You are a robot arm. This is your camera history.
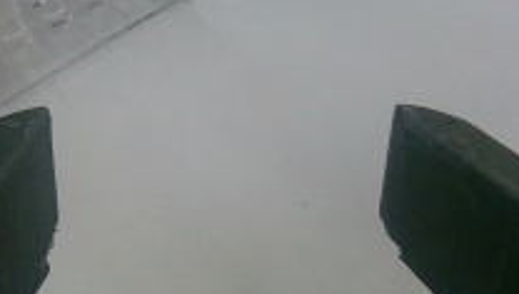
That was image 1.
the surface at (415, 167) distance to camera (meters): 0.10
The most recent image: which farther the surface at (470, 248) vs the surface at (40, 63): surface at (40, 63)
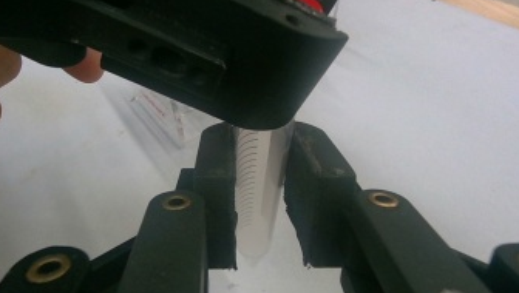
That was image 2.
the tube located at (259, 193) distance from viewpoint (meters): 0.10
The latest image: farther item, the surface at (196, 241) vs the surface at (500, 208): surface at (500, 208)
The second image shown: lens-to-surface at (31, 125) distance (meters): 0.26
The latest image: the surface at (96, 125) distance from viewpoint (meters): 0.26
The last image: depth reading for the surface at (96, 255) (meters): 0.19
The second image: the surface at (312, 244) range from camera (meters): 0.08
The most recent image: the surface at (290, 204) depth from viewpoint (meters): 0.09
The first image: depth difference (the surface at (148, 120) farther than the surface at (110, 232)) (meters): 0.04
